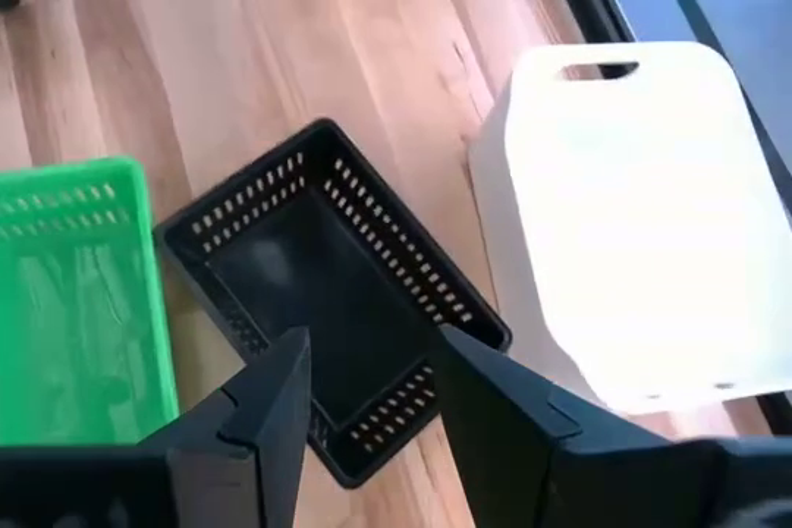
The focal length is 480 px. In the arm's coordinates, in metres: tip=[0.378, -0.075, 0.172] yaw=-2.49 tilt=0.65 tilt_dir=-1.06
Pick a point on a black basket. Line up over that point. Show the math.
Black basket: pixel (323, 279)
Going straight down, the gripper lands at: (314, 382)
Error right in the picture ≈ 0.005 m
Error up in the picture ≈ 0.063 m
Picture right, in the arm's axes = (cos(yaw), sin(yaw)) = (cos(-2.49), sin(-2.49)) = (-0.795, -0.606)
Picture up, in the arm's axes = (-sin(yaw), cos(yaw)) = (0.606, -0.795)
Move = error right · picture right + error up · picture up = 0.005 · (-0.795, -0.606) + 0.063 · (0.606, -0.795) = (0.034, -0.053) m
Target = tip + move = (0.378, -0.075) + (0.034, -0.053) = (0.412, -0.128) m
Length of the move = √(0.034² + (-0.053)²) = 0.063 m
Lined up to begin with (within 0.02 m)? 0.063 ≥ 0.02, so no
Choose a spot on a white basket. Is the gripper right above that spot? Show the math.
White basket: pixel (629, 220)
Going straight down, the gripper lands at: (314, 382)
Error right in the picture ≈ 0.224 m
Error up in the picture ≈ 0.114 m
Picture right, in the arm's axes = (cos(yaw), sin(yaw)) = (cos(-2.49), sin(-2.49)) = (-0.795, -0.606)
Picture up, in the arm's axes = (-sin(yaw), cos(yaw)) = (0.606, -0.795)
Move = error right · picture right + error up · picture up = 0.224 · (-0.795, -0.606) + 0.114 · (0.606, -0.795) = (-0.109, -0.226) m
Target = tip + move = (0.378, -0.075) + (-0.109, -0.226) = (0.269, -0.301) m
Length of the move = √((-0.109)² + (-0.226)²) = 0.251 m
Lined up (within 0.02 m)? 0.251 ≥ 0.02, so no
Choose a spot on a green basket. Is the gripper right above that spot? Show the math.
Green basket: pixel (15, 307)
Going straight down, the gripper lands at: (314, 382)
Error right in the picture ≈ -0.171 m
Error up in the picture ≈ 0.040 m
Picture right, in the arm's axes = (cos(yaw), sin(yaw)) = (cos(-2.49), sin(-2.49)) = (-0.795, -0.606)
Picture up, in the arm's axes = (-sin(yaw), cos(yaw)) = (0.606, -0.795)
Move = error right · picture right + error up · picture up = -0.171 · (-0.795, -0.606) + 0.040 · (0.606, -0.795) = (0.160, 0.072) m
Target = tip + move = (0.378, -0.075) + (0.160, 0.072) = (0.538, -0.003) m
Length of the move = √(0.160² + 0.072²) = 0.175 m
Lined up (within 0.02 m)? 0.175 ≥ 0.02, so no
